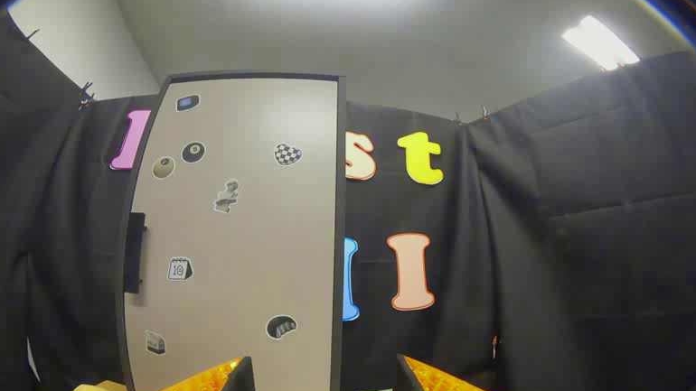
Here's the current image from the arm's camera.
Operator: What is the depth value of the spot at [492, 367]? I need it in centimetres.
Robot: 73.8 cm
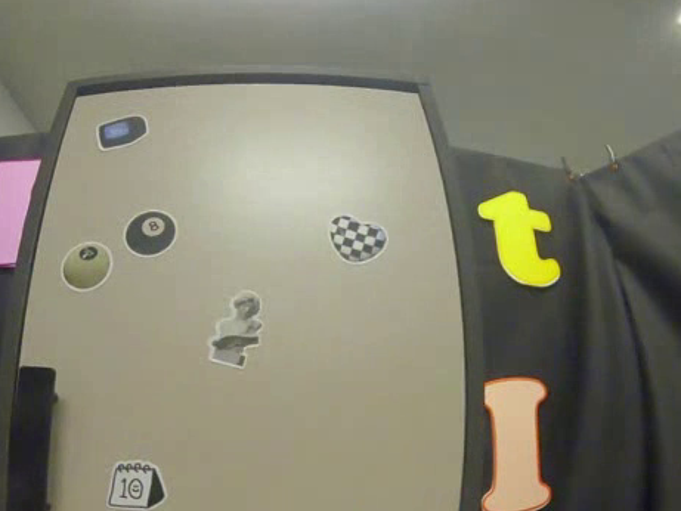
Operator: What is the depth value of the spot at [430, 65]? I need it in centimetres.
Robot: 235.5 cm
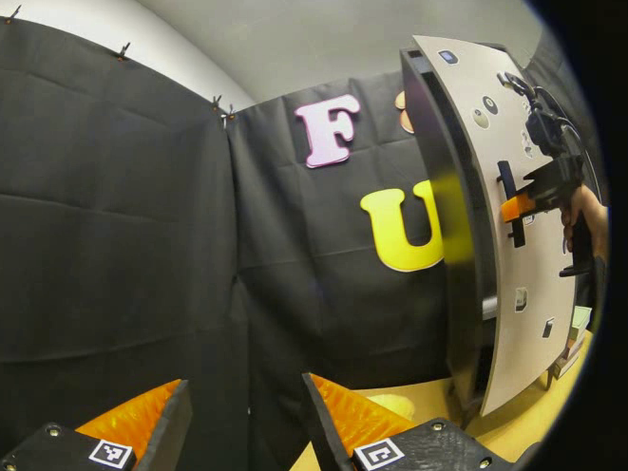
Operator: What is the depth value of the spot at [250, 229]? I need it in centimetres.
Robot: 121.1 cm
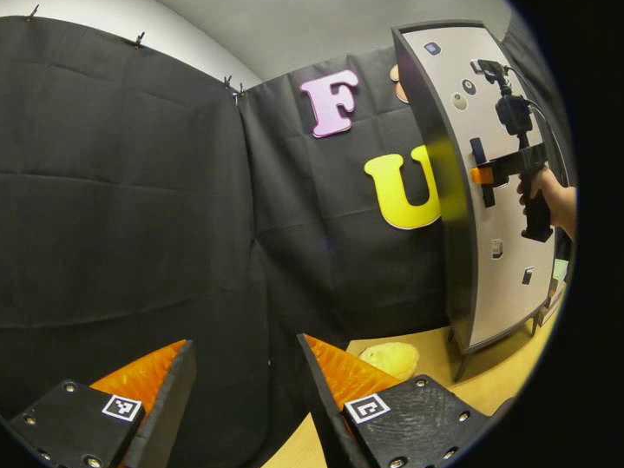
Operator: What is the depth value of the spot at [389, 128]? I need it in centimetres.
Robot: 106.5 cm
